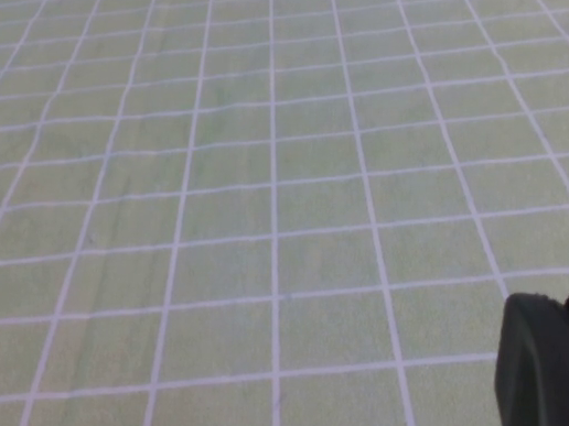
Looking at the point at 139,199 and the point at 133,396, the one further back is the point at 139,199.
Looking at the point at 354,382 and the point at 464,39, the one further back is the point at 464,39.
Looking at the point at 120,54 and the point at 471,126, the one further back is the point at 120,54.
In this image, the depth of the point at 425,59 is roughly 427mm.
